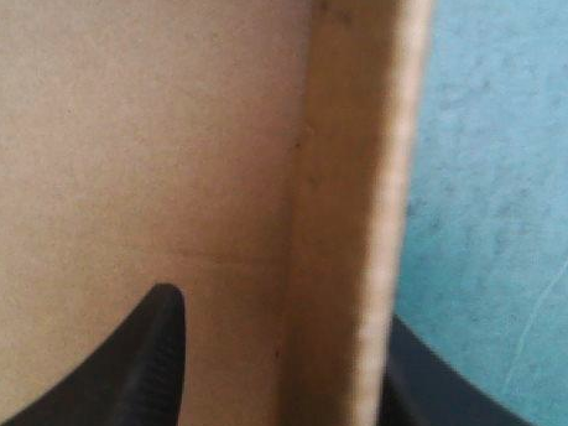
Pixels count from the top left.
The estimated depth of the surface at x=213, y=171 from the camera is 6.2 in.
From the viewpoint of this photo, the surface at x=83, y=118 is 6.2 in away.
The camera is separated from the surface at x=434, y=331 by 6.4 in.
The distance from the surface at x=83, y=118 to the surface at x=213, y=171 is 1.5 in.
The picture puts the surface at x=408, y=282 at a depth of 6.3 in.
